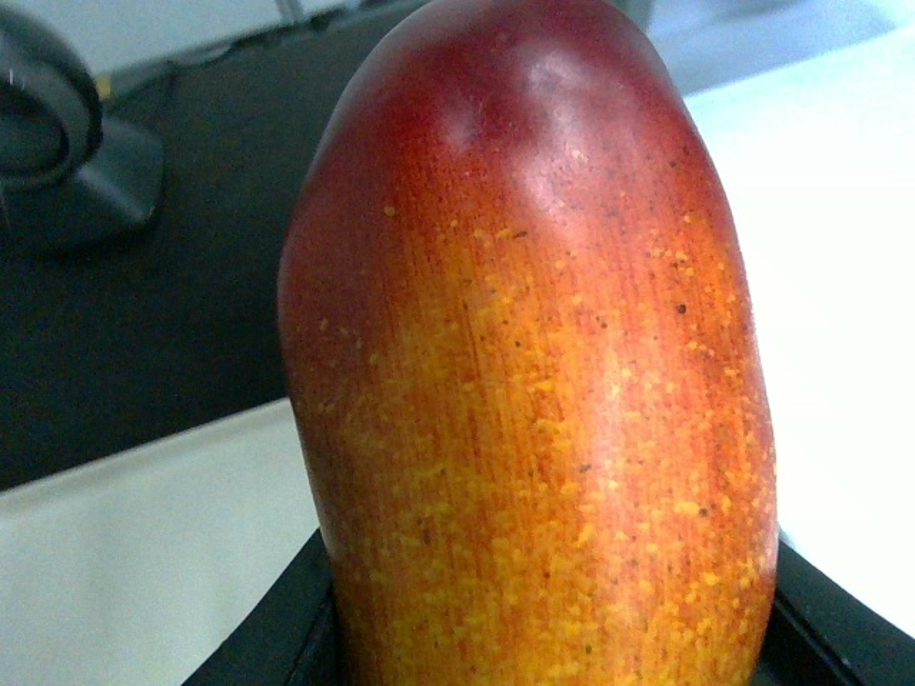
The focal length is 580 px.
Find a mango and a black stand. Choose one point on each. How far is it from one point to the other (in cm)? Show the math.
Mango: at (529, 370), depth ≈ 5.8 cm
Black stand: at (72, 159), depth ≈ 33.2 cm
Gap in the image plane ≈ 26.6 cm
Depth gap = 33.2 − 5.8 = 27.4 cm
Straight-line distance = √(gap in the image plane² + depth gap²) = √(26.6² + 27.4²) = 38.2 cm
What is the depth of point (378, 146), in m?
0.065
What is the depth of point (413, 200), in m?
0.062
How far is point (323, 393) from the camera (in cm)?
6.8
